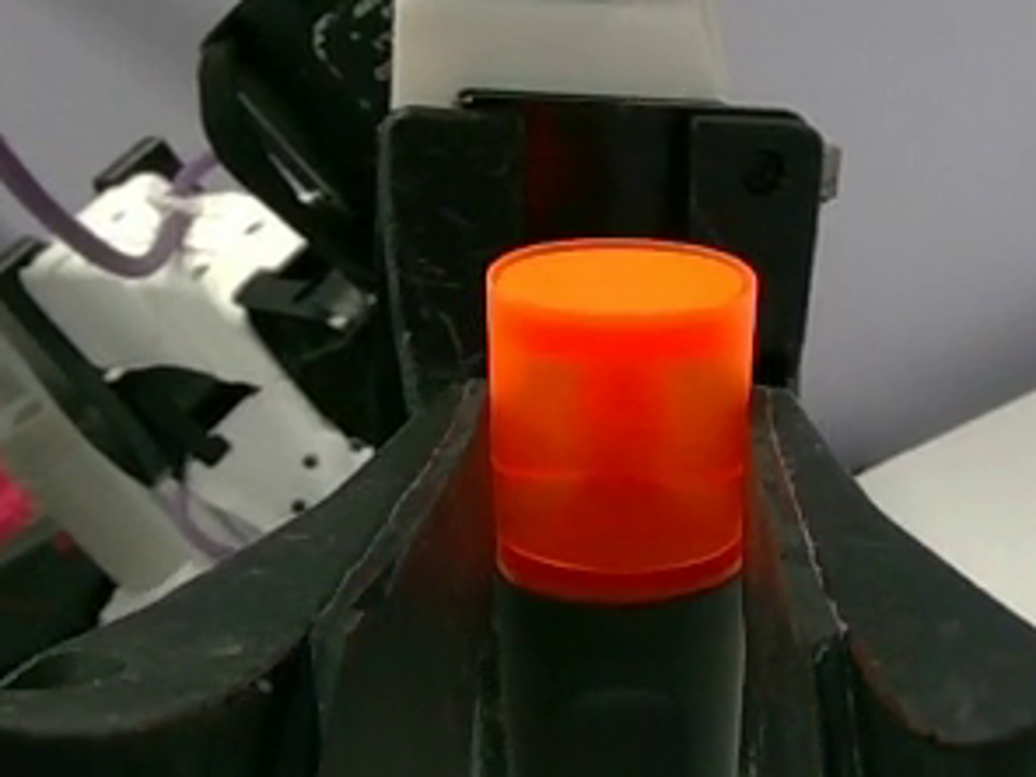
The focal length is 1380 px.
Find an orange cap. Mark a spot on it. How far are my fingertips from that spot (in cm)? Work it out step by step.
Where the fingertips would meet: at (617, 419), depth ≈ 14.9 cm
Orange cap: at (621, 341), depth ≈ 12.5 cm
Forward = object depth - fingertip depth = 12.5 - 14.9 = -2.4 cm
Right of the fingertips ≈ 0.1 cm
Down from the fingertips ≈ -1.0 cm
Total distance = √(forward² + right² + down²) = √((-2.4)² + 0.1² + (-1.0)²) = 2.6 cm
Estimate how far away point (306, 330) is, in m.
0.369
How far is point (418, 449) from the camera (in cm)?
12.3
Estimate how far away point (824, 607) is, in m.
0.087
